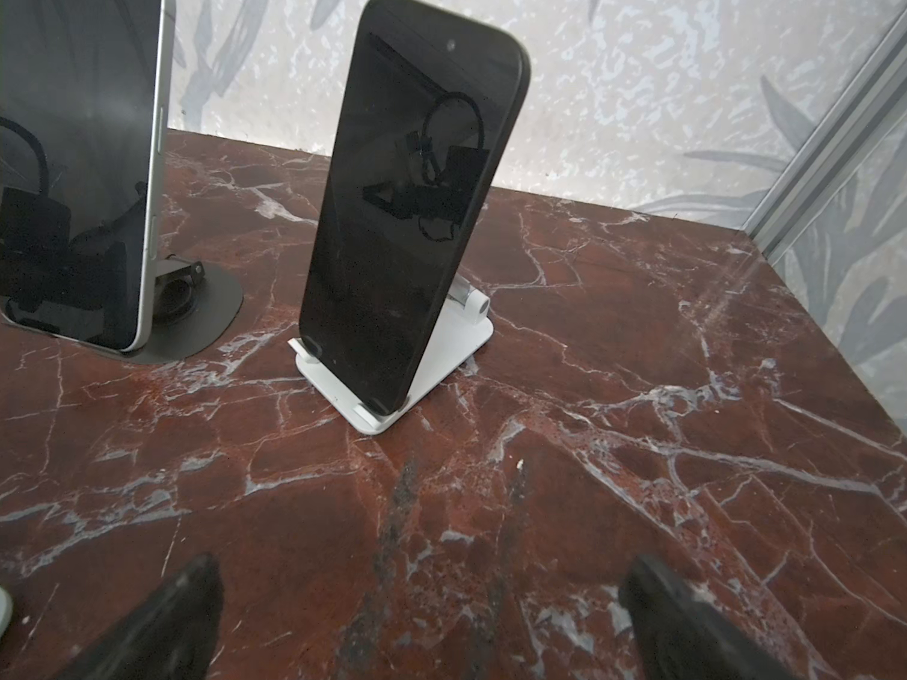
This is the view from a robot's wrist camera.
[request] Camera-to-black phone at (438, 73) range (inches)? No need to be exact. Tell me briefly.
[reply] The depth of the black phone at (438, 73) is 5 in.
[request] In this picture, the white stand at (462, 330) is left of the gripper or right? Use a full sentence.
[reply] The side of the gripper that the white stand at (462, 330) is on is the right.
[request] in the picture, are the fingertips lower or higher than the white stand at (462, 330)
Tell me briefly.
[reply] The fingertips are lower in the picture.
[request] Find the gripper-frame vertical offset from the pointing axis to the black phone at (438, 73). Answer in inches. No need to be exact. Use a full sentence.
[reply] The gripper's vertical error to the black phone at (438, 73), expressed in its own frame, is 4 in up.
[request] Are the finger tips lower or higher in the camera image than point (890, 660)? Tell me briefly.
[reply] In the camera image, the finger tips appear higher than point (890, 660).
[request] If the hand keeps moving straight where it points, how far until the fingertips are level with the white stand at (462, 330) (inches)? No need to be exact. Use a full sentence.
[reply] Projected onto the approach axis, the distance from the fingertips to the white stand at (462, 330) comes to 6 in.
